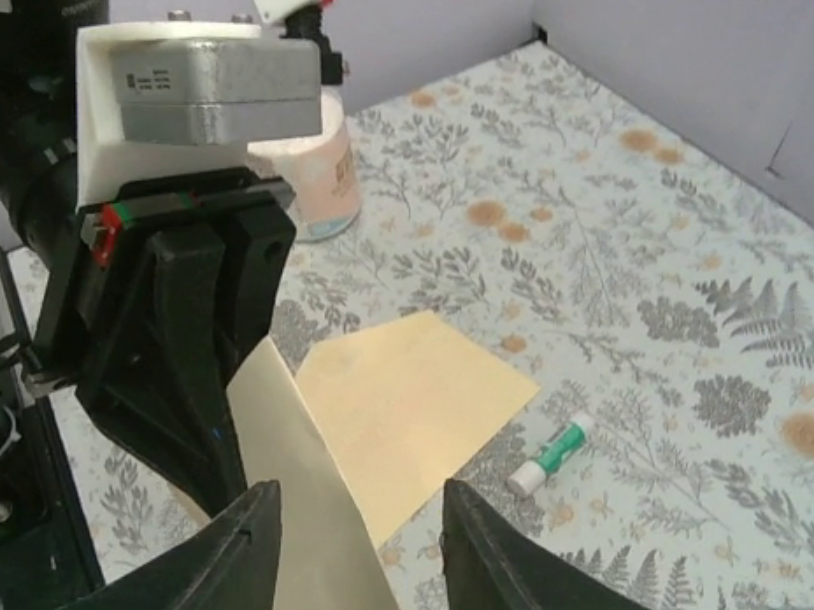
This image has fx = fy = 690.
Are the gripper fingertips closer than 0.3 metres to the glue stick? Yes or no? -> No
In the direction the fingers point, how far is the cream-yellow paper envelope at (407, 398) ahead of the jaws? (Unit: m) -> Around 0.298 metres forward.
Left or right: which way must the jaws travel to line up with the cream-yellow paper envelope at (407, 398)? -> Confirmed: right.
